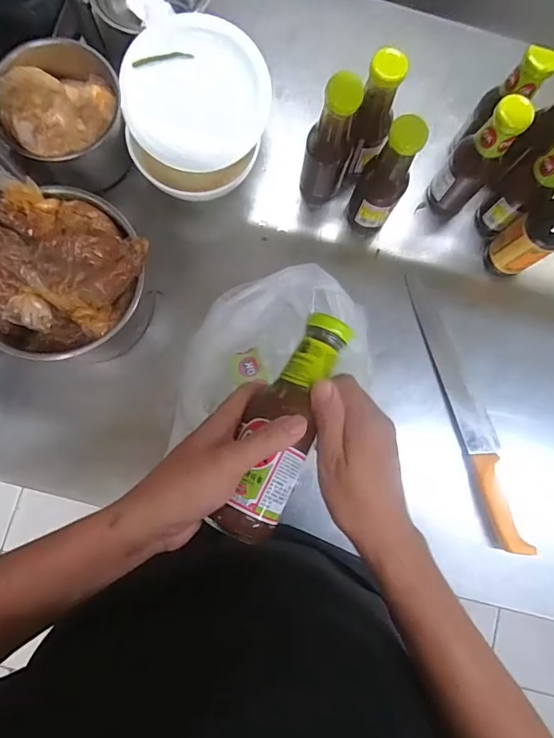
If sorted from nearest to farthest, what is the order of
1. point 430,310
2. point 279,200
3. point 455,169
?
1. point 455,169
2. point 430,310
3. point 279,200

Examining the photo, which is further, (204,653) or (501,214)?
(501,214)

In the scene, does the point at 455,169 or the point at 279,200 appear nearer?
the point at 455,169

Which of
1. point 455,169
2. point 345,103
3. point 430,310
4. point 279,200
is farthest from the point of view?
point 279,200

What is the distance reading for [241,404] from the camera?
0.368m

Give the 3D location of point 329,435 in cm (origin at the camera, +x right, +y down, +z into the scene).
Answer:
(4.0, 5.0, 34.3)

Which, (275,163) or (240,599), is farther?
(275,163)

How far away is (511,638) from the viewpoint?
1.405 meters

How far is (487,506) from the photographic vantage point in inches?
24.10

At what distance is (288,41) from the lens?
0.679 metres

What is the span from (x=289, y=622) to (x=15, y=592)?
205mm

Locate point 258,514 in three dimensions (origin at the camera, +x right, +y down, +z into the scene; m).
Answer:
(-0.014, 0.108, 0.339)

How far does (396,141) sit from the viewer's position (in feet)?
1.613

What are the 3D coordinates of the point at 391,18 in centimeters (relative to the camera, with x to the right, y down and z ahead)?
(16.8, -51.5, 67.5)

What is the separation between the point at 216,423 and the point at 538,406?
51.5 cm

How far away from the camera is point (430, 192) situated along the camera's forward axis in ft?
2.170

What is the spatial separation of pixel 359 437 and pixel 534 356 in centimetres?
44.0

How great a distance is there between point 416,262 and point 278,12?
0.430 metres

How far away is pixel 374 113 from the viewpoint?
54.9 cm

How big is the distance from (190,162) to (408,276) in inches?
13.35

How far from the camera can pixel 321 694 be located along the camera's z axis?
346mm

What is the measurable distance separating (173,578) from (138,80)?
1.890ft

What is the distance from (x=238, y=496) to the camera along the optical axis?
333 mm
